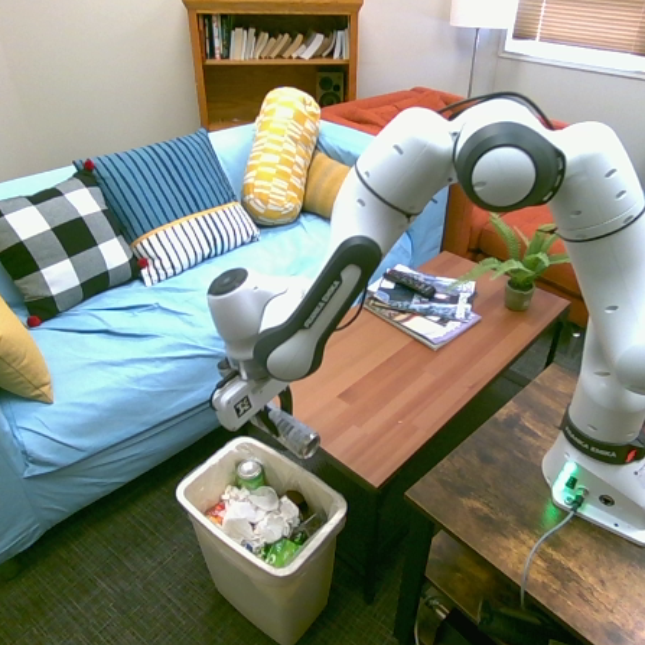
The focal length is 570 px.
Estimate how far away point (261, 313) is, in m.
0.894
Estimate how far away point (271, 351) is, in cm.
80.8
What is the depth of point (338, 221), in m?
0.777
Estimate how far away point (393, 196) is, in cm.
73.8
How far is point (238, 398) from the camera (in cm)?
95.5
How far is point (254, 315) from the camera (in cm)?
88.3
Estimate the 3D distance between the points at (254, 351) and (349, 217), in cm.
28.6
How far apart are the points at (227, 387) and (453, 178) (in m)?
0.490
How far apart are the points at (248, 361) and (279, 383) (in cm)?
11.0
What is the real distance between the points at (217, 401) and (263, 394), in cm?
8.8
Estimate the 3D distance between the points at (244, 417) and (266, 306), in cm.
21.3
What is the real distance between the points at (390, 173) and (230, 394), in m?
0.446
